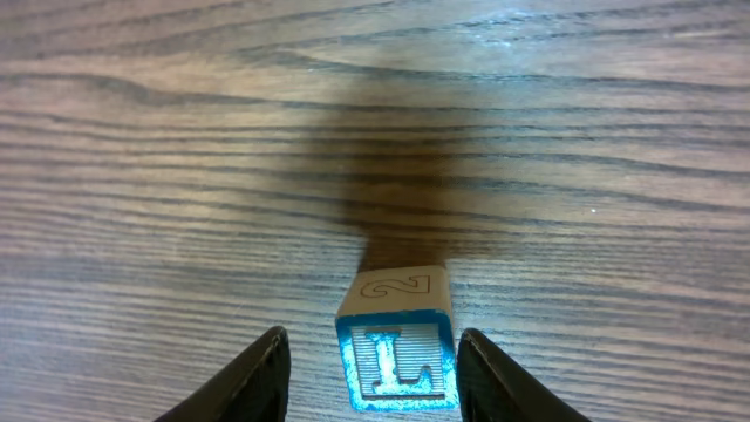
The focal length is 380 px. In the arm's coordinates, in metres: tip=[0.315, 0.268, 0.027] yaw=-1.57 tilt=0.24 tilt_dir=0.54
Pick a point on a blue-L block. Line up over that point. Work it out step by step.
Blue-L block: pixel (394, 349)
Going straight down, the gripper lands at: (371, 344)
Error right in the image ≈ 0.006 m
Error up in the image ≈ -0.001 m
Image right, in the arm's axes = (cos(yaw), sin(yaw)) = (cos(-1.57), sin(-1.57)) = (0.001, -1.000)
Image up, in the arm's axes = (-sin(yaw), cos(yaw)) = (1.000, 0.001)
Move = error right × image right + error up × image up = 0.006 × (0.001, -1.000) + (-0.001) × (1.000, 0.001) = (-0.001, -0.006) m
Goal = tip + move = (0.315, 0.268) + (-0.001, -0.006) = (0.314, 0.262) m
Length of the move = √((-0.001)² + (-0.006)²) = 0.006 m
Lined up already (within 0.02 m)? 0.006 < 0.02, so yes
